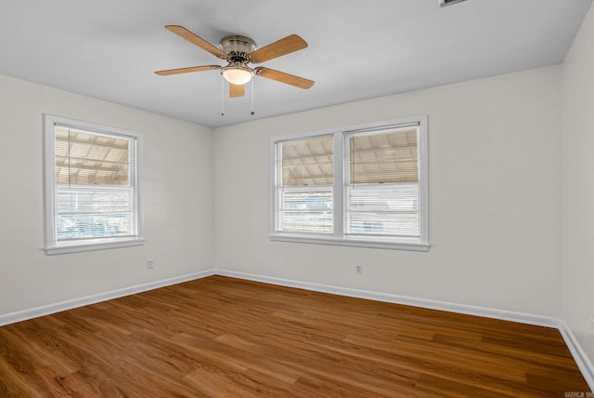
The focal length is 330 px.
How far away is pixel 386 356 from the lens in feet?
8.50

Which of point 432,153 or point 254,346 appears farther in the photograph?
point 432,153

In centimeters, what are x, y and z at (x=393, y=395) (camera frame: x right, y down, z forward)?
(60, 122, 207)

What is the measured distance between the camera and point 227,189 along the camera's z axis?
5.49 meters

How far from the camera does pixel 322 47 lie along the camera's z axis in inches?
110

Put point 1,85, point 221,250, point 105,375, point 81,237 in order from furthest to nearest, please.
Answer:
point 221,250 → point 81,237 → point 1,85 → point 105,375

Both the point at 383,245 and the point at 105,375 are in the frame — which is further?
the point at 383,245

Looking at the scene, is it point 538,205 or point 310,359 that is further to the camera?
point 538,205

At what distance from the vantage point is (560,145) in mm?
3109

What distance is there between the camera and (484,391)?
210 centimetres

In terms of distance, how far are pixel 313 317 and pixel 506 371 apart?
1.74m

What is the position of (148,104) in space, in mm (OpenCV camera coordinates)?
(-1931, -1229, 4336)

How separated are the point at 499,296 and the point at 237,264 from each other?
3626 mm

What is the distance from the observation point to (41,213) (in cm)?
362

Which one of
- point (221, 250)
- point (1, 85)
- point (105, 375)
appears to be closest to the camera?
point (105, 375)

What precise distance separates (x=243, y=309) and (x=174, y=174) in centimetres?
241

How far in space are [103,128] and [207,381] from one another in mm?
3408

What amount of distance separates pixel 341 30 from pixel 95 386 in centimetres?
302

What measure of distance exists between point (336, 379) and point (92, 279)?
10.9ft

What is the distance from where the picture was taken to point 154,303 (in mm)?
3990

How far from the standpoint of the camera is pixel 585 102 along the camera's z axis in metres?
2.36

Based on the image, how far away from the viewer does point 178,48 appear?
2783mm

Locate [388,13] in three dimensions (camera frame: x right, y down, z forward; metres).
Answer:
(0.63, -1.28, 2.30)
